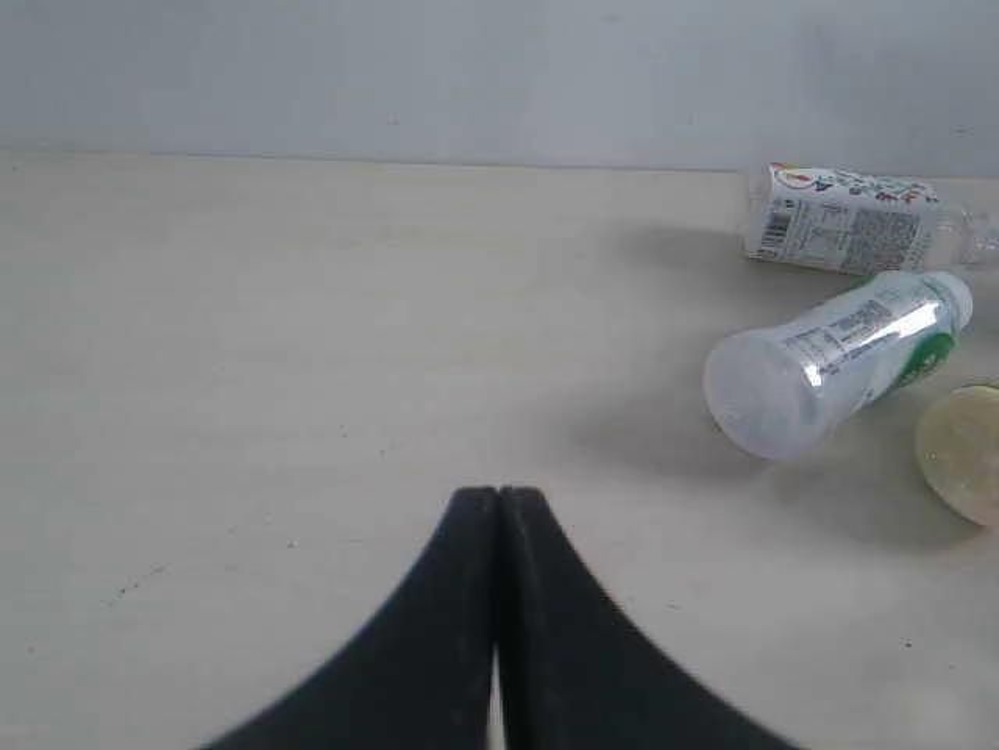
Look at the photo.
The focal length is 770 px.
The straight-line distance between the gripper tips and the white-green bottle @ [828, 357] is 29 cm.
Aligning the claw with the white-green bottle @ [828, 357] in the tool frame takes 15 cm right and 6 cm down.
